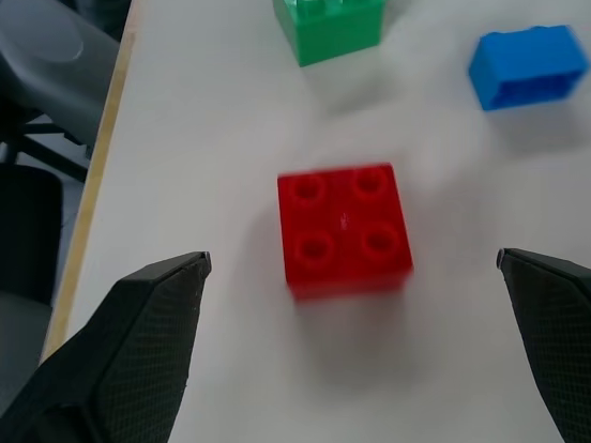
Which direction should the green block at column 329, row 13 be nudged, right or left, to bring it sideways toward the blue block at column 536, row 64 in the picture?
right
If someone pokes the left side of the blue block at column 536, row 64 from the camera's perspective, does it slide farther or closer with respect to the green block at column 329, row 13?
farther
